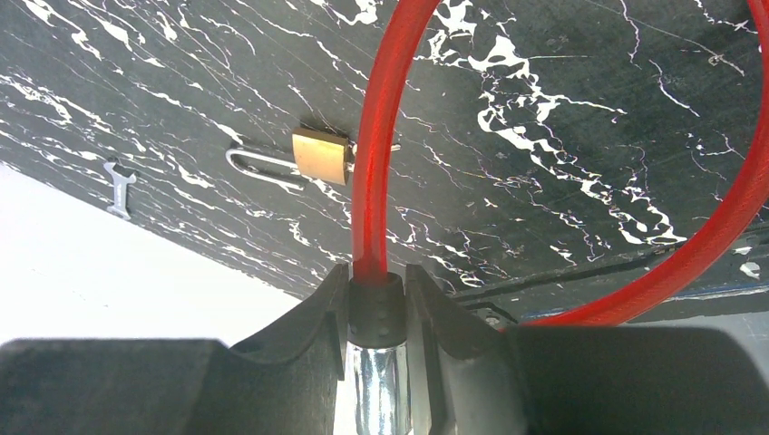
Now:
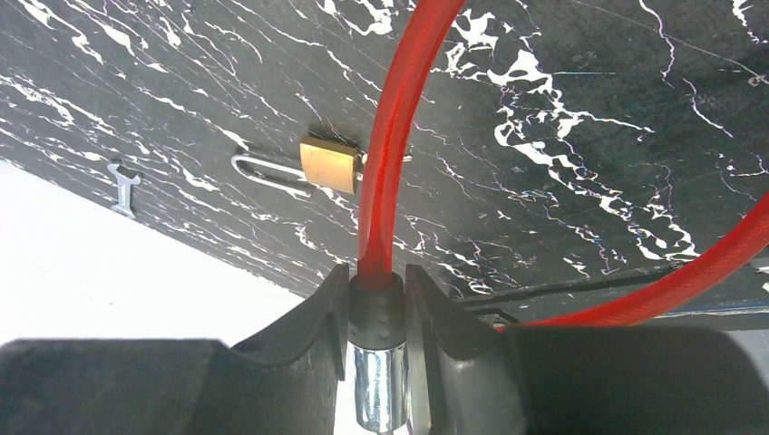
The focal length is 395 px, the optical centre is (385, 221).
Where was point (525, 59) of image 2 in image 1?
[502, 44]
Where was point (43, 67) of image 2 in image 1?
[43, 65]
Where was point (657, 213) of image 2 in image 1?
[635, 195]
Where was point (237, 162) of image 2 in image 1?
[231, 157]
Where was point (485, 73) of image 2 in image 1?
[466, 60]
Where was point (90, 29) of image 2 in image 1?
[89, 25]
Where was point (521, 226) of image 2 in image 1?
[508, 213]
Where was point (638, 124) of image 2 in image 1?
[611, 106]
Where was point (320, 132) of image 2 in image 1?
[311, 124]
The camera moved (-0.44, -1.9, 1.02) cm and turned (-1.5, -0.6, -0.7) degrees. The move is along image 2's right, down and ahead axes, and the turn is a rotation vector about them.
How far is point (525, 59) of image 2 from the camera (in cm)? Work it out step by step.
In image 1: (502, 44)
Lens distortion: small
Corrected for the turn = (502, 44) rotated by (1.5, 0.6, 0.7) degrees = (510, 32)
Parallax in y = 32 - 59 = -27 px
Pixels from centre = 32 - 221 = -189 px
Depth = (focal length * move down - pixels from centre * move ahead) / parallax = (395 * (-1.9) - (-189) * 1.02) / (-27) = (-750.5 - (-192.78)) / (-27) = -557.72 / (-27) = 20.7 cm
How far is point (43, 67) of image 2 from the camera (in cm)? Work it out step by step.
In image 1: (43, 65)
Lens distortion: small
Corrected for the turn = (43, 65) rotated by (1.5, 0.6, 0.7) degrees = (49, 50)
Parallax in y = 50 - 67 = -17 px
Pixels from centre = 50 - 221 = -171 px
Depth = (focal length * move down - pixels from centre * move ahead) / parallax = (395 * (-1.9) - (-171) * 1.02) / (-17) = (-750.5 - (-174.42)) / (-17) = -576.08 / (-17) = 33.9 cm
